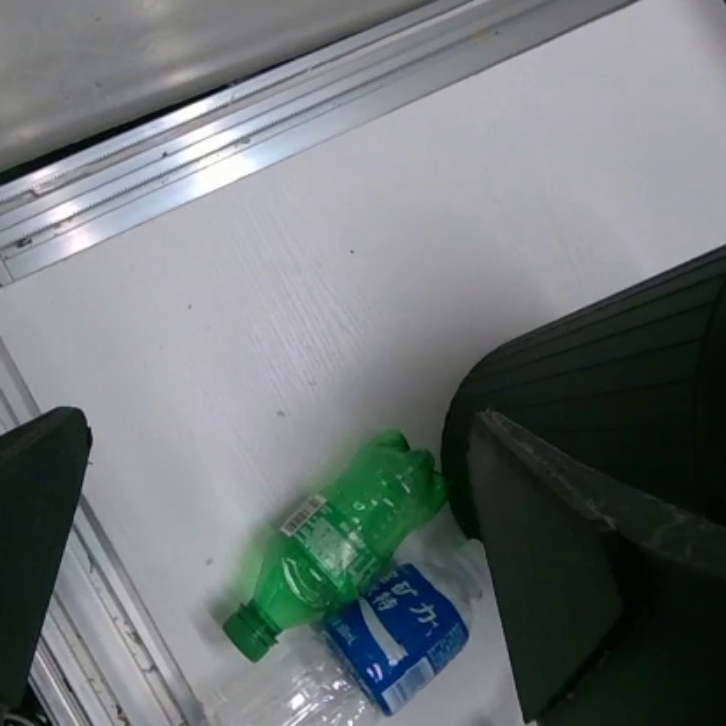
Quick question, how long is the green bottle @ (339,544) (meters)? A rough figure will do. 0.16 m
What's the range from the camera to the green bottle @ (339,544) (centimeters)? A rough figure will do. 40 cm
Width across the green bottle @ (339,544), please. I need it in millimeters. 63 mm
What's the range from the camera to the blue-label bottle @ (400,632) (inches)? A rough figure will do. 16 in
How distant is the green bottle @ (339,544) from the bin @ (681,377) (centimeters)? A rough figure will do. 21 cm
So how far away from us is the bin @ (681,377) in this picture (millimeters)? 251 mm
